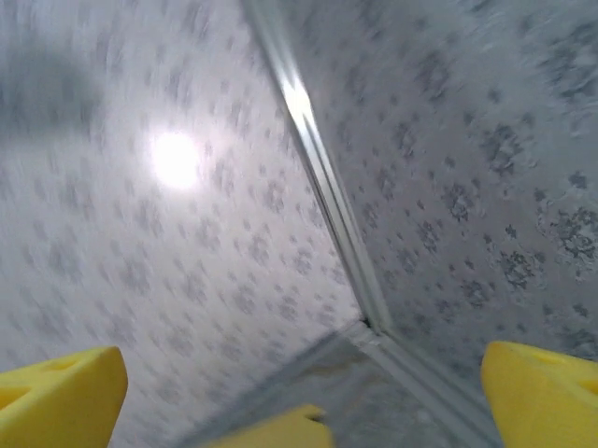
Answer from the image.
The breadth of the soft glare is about 0.06 m.
